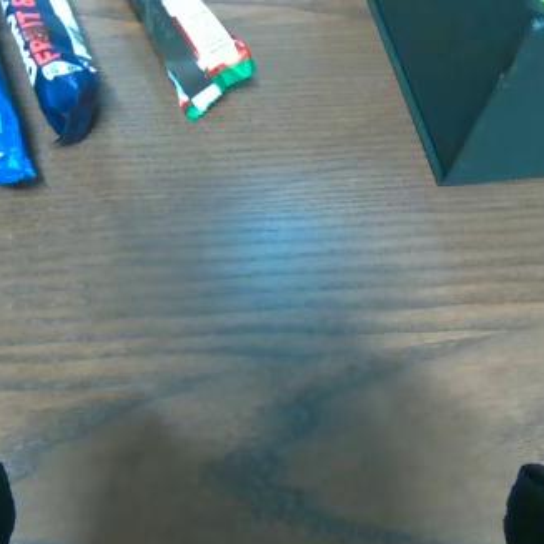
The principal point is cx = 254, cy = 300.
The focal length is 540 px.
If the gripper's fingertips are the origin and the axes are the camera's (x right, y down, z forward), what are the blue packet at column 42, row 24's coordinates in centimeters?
(-8.6, -14.8, 12.5)
